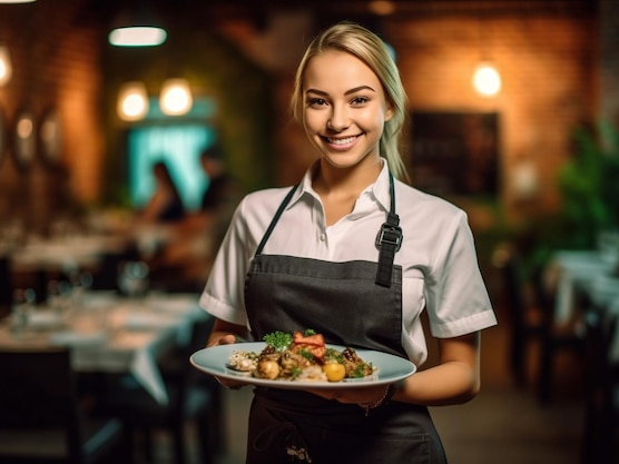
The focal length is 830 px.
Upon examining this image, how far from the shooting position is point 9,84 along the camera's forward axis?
804 centimetres

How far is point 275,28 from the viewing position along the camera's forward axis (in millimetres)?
9056

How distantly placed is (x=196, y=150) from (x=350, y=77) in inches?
343

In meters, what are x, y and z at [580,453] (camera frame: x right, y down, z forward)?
(1.48, 1.21, 4.53)

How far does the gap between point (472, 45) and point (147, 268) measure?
4583 mm

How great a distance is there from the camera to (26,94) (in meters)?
8.38

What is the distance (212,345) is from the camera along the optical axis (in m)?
1.75

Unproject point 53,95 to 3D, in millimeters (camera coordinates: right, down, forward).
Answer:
(-2782, -1491, 9050)

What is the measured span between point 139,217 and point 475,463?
16.5 feet

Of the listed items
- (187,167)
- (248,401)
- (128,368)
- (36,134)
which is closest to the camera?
(128,368)

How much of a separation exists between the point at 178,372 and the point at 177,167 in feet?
20.9

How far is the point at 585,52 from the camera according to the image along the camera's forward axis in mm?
9152

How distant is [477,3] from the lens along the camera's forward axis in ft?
29.8

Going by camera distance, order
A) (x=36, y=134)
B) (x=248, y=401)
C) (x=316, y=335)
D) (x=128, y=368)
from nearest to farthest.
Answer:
(x=316, y=335) < (x=128, y=368) < (x=248, y=401) < (x=36, y=134)

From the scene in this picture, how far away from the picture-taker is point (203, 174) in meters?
10.2

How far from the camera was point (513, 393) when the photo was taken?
5.76 m

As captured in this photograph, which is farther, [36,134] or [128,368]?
[36,134]

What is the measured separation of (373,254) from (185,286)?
380cm

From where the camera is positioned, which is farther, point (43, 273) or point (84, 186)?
point (84, 186)

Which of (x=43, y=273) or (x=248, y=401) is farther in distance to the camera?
(x=43, y=273)

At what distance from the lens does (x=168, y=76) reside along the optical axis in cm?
975

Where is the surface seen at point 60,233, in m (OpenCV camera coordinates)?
(-2.46, 0.01, 8.21)

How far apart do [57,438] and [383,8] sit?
22.4 feet
